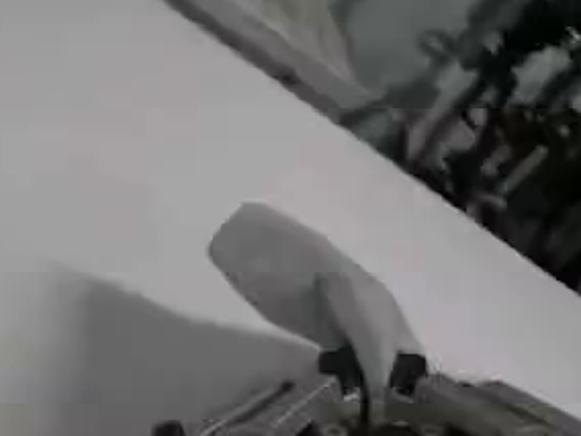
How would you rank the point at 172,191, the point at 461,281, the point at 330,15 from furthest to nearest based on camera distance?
1. the point at 330,15
2. the point at 461,281
3. the point at 172,191

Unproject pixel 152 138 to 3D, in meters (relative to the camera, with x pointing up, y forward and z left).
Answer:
(0.046, 0.395, 0.079)

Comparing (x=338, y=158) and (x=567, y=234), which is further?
(x=567, y=234)

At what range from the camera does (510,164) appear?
1.296 meters

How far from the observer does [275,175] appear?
47.2cm

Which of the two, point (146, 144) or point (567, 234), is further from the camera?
point (567, 234)

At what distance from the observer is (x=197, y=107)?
464 mm

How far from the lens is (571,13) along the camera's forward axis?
1.082m

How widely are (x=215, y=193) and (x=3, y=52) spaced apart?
134 mm

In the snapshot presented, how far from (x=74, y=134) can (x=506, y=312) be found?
404 millimetres

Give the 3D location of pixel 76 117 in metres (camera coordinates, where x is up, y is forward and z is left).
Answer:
(0.053, 0.358, 0.111)

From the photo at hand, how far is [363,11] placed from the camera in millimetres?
1340

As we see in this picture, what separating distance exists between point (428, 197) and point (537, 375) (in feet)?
0.680

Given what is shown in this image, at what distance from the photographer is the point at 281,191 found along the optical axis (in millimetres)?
459

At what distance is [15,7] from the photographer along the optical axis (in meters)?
0.393

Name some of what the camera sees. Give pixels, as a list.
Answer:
- T-shirt [311, 289]

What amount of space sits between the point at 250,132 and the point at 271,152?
0.83 inches

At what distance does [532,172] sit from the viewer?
134.7cm
